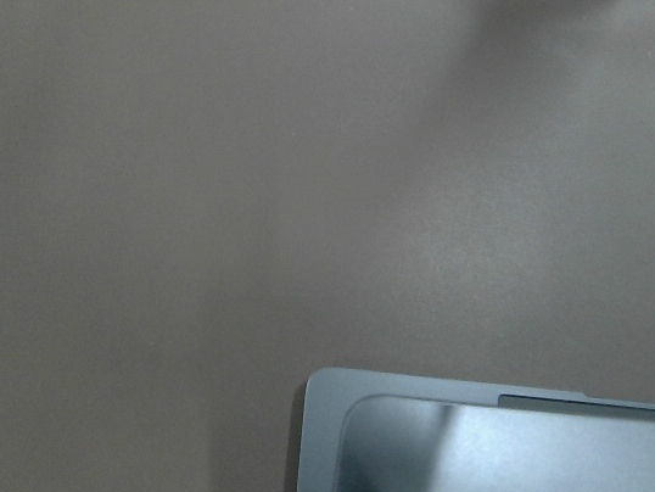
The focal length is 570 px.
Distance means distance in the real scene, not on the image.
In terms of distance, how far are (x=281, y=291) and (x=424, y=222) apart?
0.265ft

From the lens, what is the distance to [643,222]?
307 mm

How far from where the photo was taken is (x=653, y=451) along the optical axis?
251mm

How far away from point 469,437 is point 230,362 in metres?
0.107

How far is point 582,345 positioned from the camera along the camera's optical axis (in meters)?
0.274

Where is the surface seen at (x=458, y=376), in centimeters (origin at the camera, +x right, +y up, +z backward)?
(6.0, -6.0, -25.8)

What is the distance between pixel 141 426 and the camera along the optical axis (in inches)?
9.00

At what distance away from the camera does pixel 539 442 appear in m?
0.244

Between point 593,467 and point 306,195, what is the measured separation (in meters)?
0.179

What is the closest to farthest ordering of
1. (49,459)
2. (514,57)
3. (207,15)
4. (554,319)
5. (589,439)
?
(49,459) → (589,439) → (554,319) → (207,15) → (514,57)

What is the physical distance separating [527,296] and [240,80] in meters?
0.182

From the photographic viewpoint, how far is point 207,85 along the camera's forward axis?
0.291m

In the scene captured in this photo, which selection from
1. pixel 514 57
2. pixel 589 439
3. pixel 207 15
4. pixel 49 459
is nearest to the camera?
pixel 49 459

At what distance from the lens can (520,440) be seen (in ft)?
0.798

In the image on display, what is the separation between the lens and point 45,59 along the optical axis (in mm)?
280

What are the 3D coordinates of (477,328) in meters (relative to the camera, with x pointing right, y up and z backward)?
(0.071, -0.039, -0.268)

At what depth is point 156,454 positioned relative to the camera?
0.226 meters

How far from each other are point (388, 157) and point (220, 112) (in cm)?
8.8

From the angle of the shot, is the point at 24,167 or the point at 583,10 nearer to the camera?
the point at 24,167

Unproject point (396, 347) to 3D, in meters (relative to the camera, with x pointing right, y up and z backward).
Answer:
(0.031, -0.047, -0.258)

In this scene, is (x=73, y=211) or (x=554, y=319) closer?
(x=73, y=211)

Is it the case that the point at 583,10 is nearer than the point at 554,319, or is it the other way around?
the point at 554,319

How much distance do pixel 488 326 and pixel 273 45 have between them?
185mm
